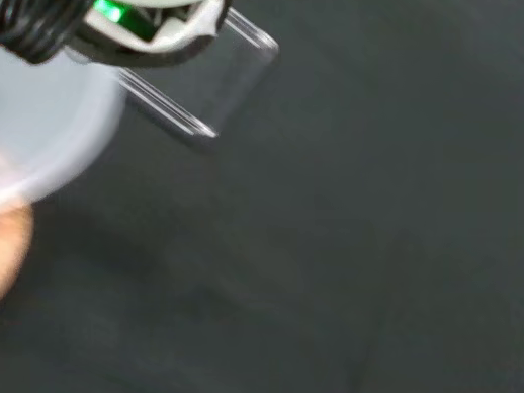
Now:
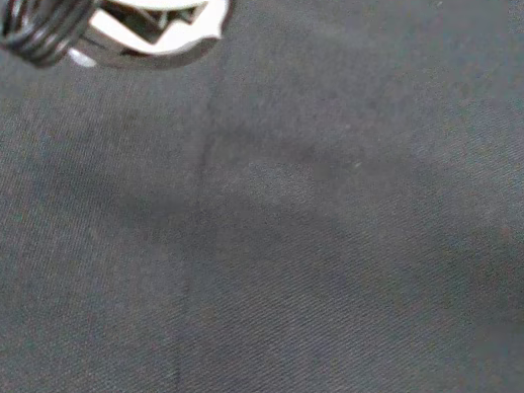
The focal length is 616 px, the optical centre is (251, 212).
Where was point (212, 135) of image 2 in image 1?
[358, 380]
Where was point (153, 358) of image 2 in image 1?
out of view
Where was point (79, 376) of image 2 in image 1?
out of view
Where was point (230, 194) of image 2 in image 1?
out of view
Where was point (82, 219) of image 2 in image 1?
out of view
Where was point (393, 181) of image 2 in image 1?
out of view
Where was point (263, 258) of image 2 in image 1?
out of view
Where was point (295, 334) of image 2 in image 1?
out of view
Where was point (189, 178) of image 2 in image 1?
out of view
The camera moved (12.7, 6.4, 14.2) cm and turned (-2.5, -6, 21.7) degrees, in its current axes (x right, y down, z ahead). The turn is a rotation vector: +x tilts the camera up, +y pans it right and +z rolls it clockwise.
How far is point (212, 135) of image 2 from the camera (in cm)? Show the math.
Match in image 1: (358, 380)
Lens distortion: small
Without the rotation = (358, 380) rotated by (2.5, 6, -21.7) degrees = (474, 292)
Disparity in x = 474 - 212 = 262 px
Pixels from centre = 474 - 251 = 223 px
Depth = (focal length * move right - pixels from centre * move ahead) / disparity = (616 * 12.7 - 223 * 14.2) / 262 = (7823.2 - 3166.6) / 262 = 4656.6 / 262 = 17.8 cm
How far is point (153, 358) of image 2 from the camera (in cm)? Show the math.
Match in image 1: out of view, so can't triangulate
Depth by eye ~ 14.4 cm
